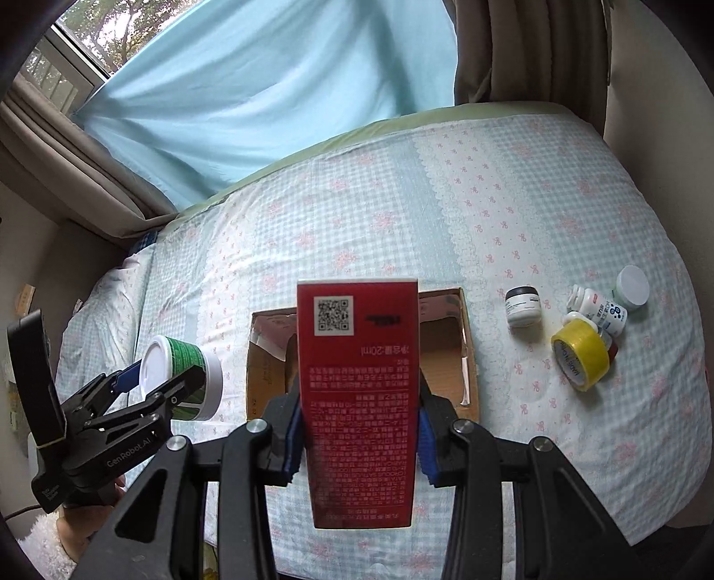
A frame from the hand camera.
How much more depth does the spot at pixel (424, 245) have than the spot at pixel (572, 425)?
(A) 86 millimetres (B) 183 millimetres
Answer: B
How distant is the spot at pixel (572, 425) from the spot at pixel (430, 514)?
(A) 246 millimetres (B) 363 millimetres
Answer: A
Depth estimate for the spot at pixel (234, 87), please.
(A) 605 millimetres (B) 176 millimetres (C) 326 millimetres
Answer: A
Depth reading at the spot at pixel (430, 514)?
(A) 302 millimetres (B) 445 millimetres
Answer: A
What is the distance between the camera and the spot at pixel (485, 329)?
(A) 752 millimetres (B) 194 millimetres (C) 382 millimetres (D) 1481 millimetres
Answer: C
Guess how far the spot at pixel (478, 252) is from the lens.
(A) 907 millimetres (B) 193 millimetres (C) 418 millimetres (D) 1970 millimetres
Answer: C
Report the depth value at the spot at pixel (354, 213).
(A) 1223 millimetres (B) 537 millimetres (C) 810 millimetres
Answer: B
